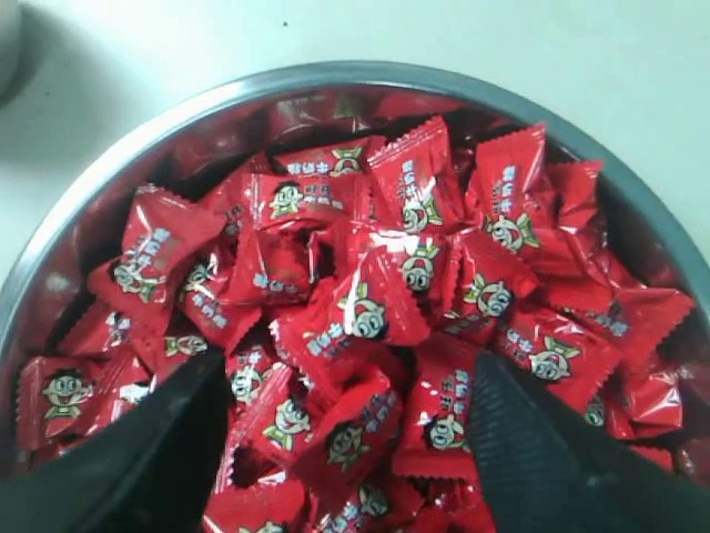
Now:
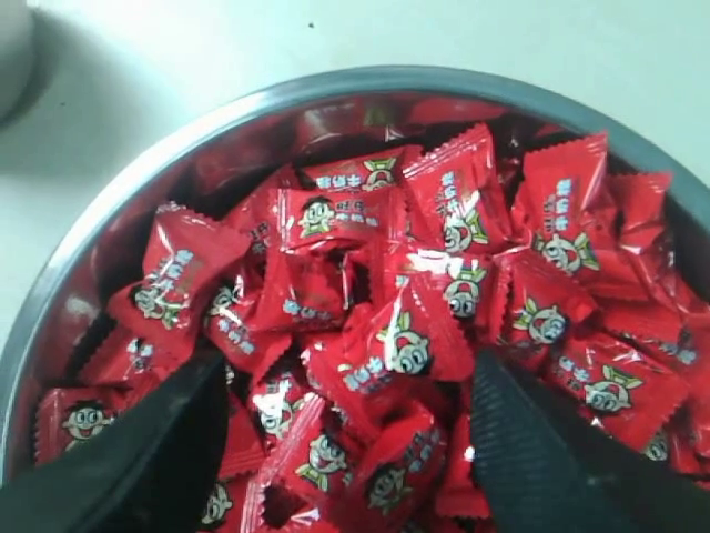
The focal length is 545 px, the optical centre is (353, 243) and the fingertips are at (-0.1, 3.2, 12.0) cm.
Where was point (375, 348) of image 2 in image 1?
[336, 315]
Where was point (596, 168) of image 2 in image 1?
[536, 155]
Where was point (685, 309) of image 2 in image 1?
[616, 284]
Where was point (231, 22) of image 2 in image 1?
[210, 18]
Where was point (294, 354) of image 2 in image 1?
[263, 326]
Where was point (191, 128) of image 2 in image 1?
[171, 113]
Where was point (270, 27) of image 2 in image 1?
[247, 24]
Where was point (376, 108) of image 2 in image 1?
[345, 100]
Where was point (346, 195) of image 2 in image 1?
[314, 180]
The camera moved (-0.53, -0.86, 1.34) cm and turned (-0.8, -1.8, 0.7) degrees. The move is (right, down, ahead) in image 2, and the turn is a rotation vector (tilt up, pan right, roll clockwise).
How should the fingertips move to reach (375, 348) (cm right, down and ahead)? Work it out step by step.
In image 1: (336, 315)
Lens distortion: small
Without the rotation = (336, 315) rotated by (0.8, 1.8, -0.7) degrees = (354, 307)
Shift in y = 307 − 348 = -41 px
Pixels from centre = 307 − 243 = 64 px
Depth = (focal length × move down − pixels from centre × move ahead) / shift = (545 × (-0.86) − 64 × 1.34) / (-41) = (-468.7 − 85.76) / (-41) = -554.46 / (-41) = 13.5 cm
Right of the camera = (x − centre x) × depth / focal length = (375 − 353) × 13.5 / 545 = 0.5 cm
Down from the camera = (y − centre y) × depth / focal length = (348 − 243) × 13.5 / 545 = 2.6 cm
From the fingertips = (right, down, depth) − fingertips = (0.5, 2.6, 13.5) − (-0.1, 3.2, 12.0) = (0.6, -0.6, 1.5) cm
Between the fingers? no
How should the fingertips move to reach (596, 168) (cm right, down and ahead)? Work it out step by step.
In image 1: (536, 155)
Lens distortion: small
Without the rotation = (536, 155) rotated by (0.8, 1.8, -0.7) degrees = (555, 144)
Shift in x = 555 − 596 = -41 px
Pixels from centre = 555 − 353 = 202 px
Depth = (focal length × move right − pixels from centre × move ahead) / shift = (545 × (-0.53) − 202 × 1.34) / (-41) = (-288.85 − 270.68) / (-41) = -559.53 / (-41) = 13.6 cm
Right of the camera = (x − centre x) × depth / focal length = (596 − 353) × 13.6 / 545 = 6.1 cm
Down from the camera = (y − centre y) × depth / focal length = (168 − 243) × 13.6 / 545 = -1.9 cm
From the fingertips = (right, down, depth) − fingertips = (6.1, -1.9, 13.6) − (-0.1, 3.2, 12.0) = (6.2, -5.1, 1.6) cm
Between the fingers? no
